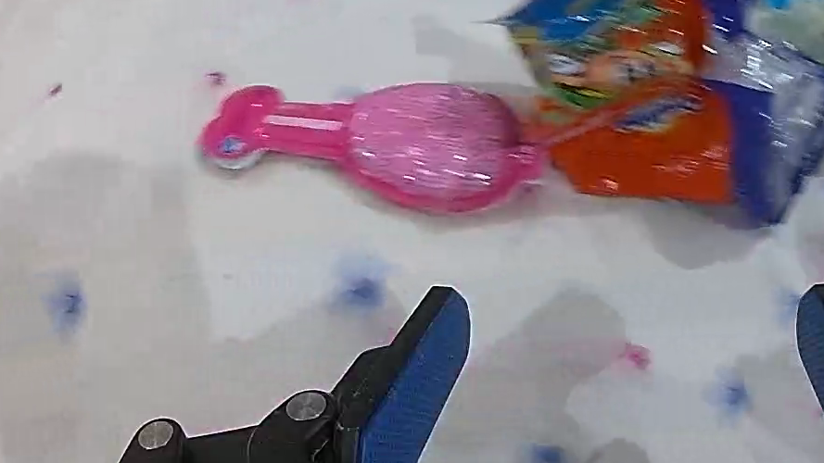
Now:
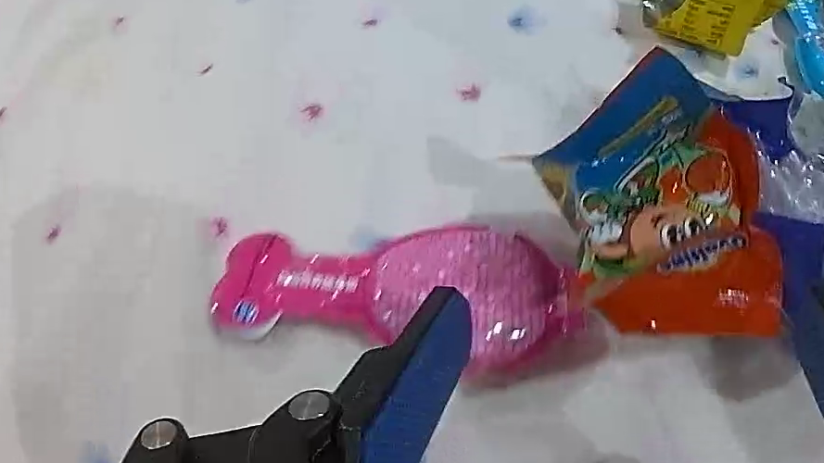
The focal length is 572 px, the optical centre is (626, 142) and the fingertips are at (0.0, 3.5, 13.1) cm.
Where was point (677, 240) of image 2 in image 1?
[634, 80]
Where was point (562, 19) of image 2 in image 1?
out of view
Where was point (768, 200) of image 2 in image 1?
[720, 68]
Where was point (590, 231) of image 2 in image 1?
[553, 68]
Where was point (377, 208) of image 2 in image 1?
[361, 69]
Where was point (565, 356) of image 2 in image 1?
[527, 202]
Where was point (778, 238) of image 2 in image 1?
[727, 105]
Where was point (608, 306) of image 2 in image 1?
[568, 159]
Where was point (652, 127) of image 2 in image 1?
out of view
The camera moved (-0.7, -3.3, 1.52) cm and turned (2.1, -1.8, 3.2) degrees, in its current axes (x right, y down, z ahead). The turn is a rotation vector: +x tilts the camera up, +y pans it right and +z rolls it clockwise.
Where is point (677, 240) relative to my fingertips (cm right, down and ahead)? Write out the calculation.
Same point in image 1: (634, 80)
Lens distortion: small
Corrected for the turn = (634, 80) rotated by (-2.1, 1.8, -3.2) degrees = (649, 100)
Shift in y = 100 - 240 = -140 px
Pixels from centre = 100 - 142 = -42 px
Depth = (focal length * move down - pixels from centre * move ahead) / shift = (572 * (-3.3) - (-42) * 1.52) / (-140) = (-1887.6 - (-63.84)) / (-140) = -1823.76 / (-140) = 13.0 cm
Right of the camera = (x - centre x) * depth / focal length = (677 - 626) * 13.0 / 572 = 1.2 cm
Down from the camera = (y - centre y) * depth / focal length = (240 - 142) * 13.0 / 572 = 2.2 cm
Offset = (right, down, depth) - fingertips = (1.2, 2.2, 13.0) - (0.0, 3.5, 13.1) = (1.2, -1.3, -0.1) cm
Between the fingers? maybe
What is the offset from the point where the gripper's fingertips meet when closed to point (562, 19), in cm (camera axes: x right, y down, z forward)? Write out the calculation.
Same point in image 1: out of view, so can't triangulate
Depth ≈ 24.3 cm
Right of the camera = (x - centre x) * depth / focal length = (562 - 626) * 24.3 / 572 = -2.7 cm
Down from the camera = (y - centre y) * depth / focal length = (19 - 142) * 24.3 / 572 = -5.2 cm
Offset = (right, down, depth) - fingertips = (-2.7, -5.2, 24.3) - (0.0, 3.5, 13.1) = (-2.7, -8.7, 11.2) cm
Between the fingers? no
